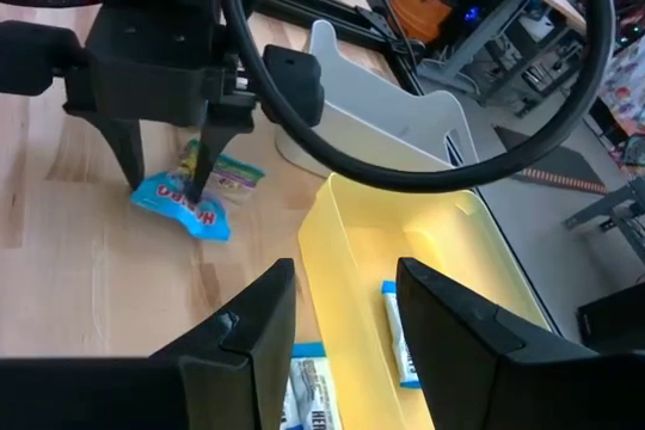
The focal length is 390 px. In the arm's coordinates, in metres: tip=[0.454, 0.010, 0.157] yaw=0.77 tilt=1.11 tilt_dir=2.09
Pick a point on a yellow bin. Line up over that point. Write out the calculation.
Yellow bin: pixel (370, 226)
Spot straight below the gripper: (208, 407)
Error right in the picture ~ 0.126 m
Error up in the picture ~ 0.173 m
Picture right, in the arm's axes = (cos(yaw), sin(yaw)) = (cos(0.77), sin(0.77)) = (0.718, 0.696)
Picture up, in the arm's axes = (-sin(yaw), cos(yaw)) = (-0.696, 0.718)
Move = error right * picture right + error up * picture up = 0.126 * (0.718, 0.696) + 0.173 * (-0.696, 0.718) = (-0.030, 0.212) m
Target = tip + move = (0.454, 0.010) + (-0.030, 0.212) = (0.424, 0.222) m
Distance to move = sqrt((-0.030)**2 + 0.212**2) = 0.214 m
Lined up already (within 0.02 m)? 0.214 >= 0.02, so no
